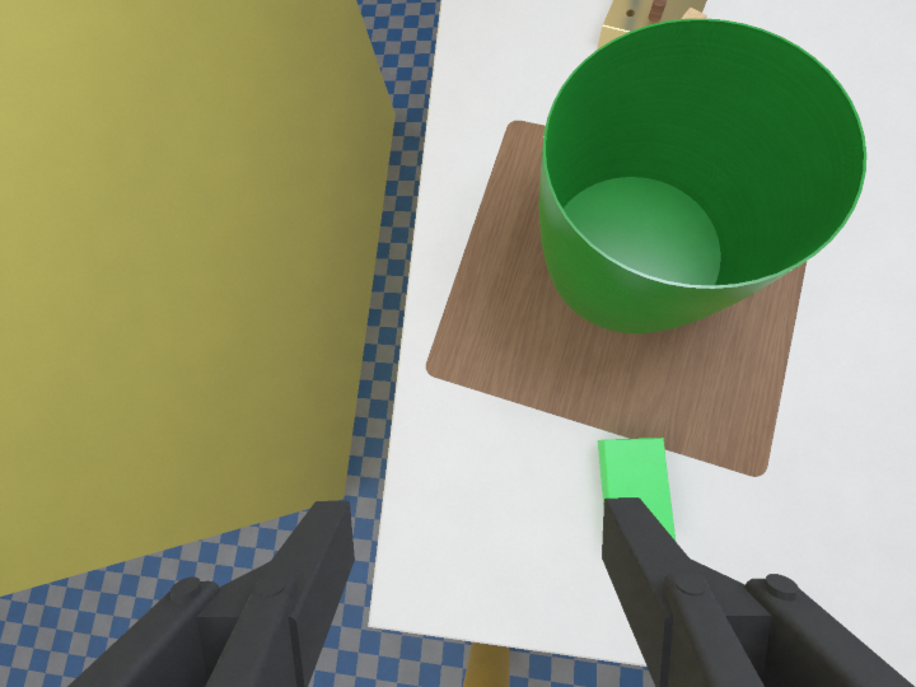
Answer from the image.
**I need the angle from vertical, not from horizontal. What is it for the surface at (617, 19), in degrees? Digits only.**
90

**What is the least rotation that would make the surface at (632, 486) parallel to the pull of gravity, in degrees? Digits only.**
90

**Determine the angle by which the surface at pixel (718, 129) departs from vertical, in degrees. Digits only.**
4

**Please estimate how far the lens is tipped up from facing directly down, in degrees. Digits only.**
15

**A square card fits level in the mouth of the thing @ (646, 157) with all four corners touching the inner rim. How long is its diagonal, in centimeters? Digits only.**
17.0

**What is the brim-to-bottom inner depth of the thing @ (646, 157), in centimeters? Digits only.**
14.6

